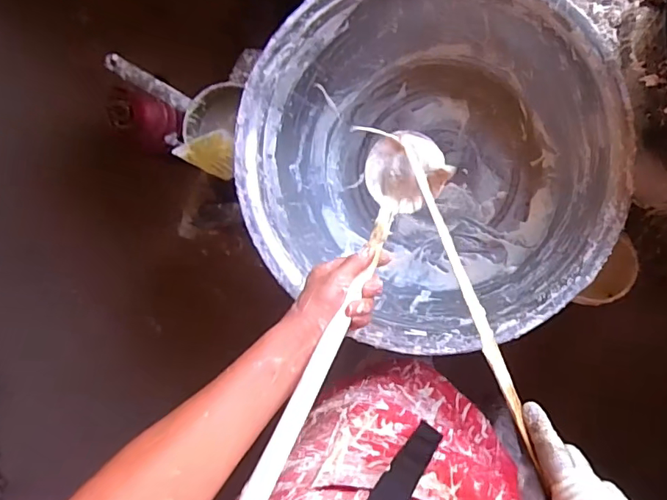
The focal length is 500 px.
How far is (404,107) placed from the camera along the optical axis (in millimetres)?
820

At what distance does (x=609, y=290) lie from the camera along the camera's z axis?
78.8 cm

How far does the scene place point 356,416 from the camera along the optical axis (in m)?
0.60

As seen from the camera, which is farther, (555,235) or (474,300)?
(555,235)

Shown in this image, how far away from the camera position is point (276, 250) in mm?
702

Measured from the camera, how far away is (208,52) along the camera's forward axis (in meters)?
1.65

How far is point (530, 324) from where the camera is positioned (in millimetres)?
601

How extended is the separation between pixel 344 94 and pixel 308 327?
479mm

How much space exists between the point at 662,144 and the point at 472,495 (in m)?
0.49

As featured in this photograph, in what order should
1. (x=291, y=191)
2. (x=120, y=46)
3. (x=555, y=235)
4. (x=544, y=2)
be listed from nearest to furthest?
(x=544, y=2), (x=555, y=235), (x=291, y=191), (x=120, y=46)

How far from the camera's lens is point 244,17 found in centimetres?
150.0

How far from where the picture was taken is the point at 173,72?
1.65m

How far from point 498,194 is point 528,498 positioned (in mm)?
497

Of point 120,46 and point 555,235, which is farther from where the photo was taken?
point 120,46

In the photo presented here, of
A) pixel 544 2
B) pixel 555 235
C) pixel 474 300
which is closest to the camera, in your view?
pixel 474 300

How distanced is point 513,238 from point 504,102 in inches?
8.79

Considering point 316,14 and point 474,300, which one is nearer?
point 474,300

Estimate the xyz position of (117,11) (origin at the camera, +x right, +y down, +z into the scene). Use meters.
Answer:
(-0.619, -0.706, 1.570)

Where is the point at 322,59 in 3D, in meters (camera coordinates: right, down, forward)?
(-0.012, -0.288, 0.753)

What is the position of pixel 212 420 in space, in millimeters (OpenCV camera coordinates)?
(-92, 135, 425)

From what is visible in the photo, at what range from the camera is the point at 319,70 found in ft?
2.51

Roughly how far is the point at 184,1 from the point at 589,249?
145.6 centimetres

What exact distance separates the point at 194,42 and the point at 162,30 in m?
0.09
